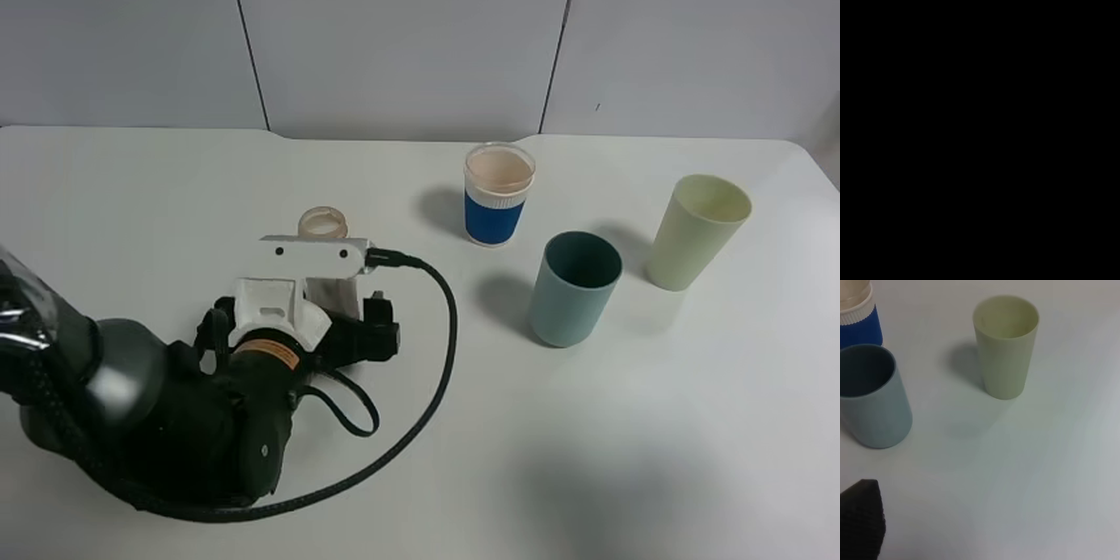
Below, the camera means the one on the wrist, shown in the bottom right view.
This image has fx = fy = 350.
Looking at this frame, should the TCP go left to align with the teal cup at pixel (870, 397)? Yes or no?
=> Yes
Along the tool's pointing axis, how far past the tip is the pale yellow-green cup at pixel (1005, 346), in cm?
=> Roughly 26.2cm ahead of the tips.
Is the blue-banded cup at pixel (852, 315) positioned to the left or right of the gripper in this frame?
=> Pretty sure it's left.
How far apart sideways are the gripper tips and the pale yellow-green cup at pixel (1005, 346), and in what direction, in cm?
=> Approximately 1.3cm left.
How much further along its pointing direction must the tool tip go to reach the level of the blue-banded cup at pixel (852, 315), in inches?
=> Still 13.0in.
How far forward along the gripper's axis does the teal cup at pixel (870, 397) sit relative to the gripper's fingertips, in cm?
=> Estimated 20.4cm.
